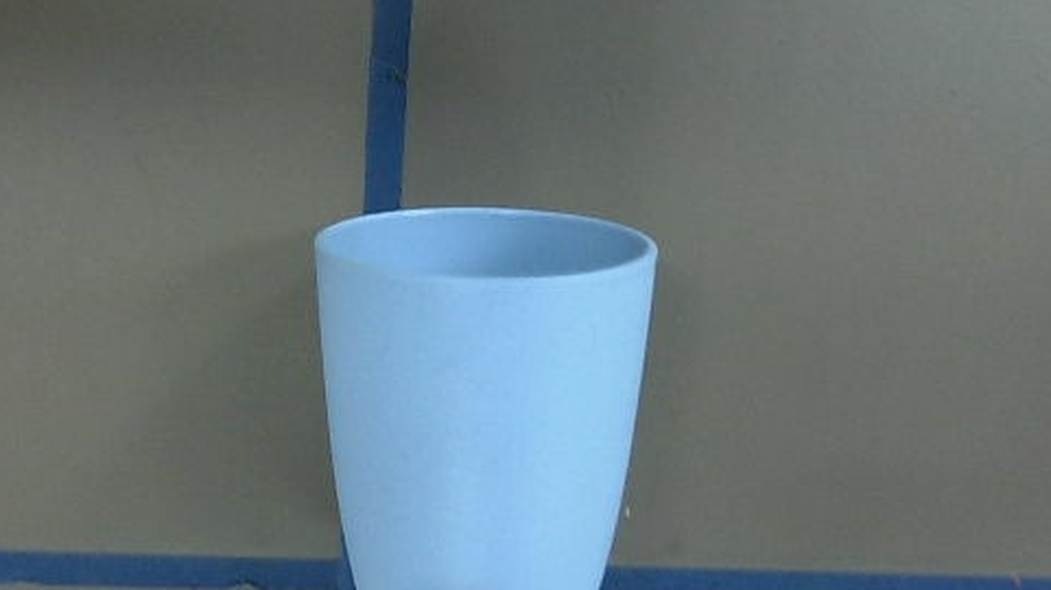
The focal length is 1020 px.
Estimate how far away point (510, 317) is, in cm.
20.6
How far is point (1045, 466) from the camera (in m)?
0.315
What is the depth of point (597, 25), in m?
0.275
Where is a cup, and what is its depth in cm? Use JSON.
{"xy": [486, 331], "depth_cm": 20.7}
